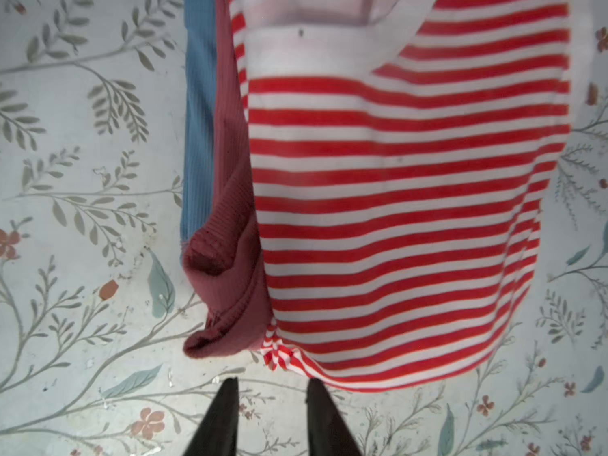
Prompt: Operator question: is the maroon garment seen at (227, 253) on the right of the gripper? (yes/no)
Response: no

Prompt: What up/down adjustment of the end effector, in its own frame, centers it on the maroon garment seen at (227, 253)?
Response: up 37mm

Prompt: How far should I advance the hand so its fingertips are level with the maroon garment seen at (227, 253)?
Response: 29mm

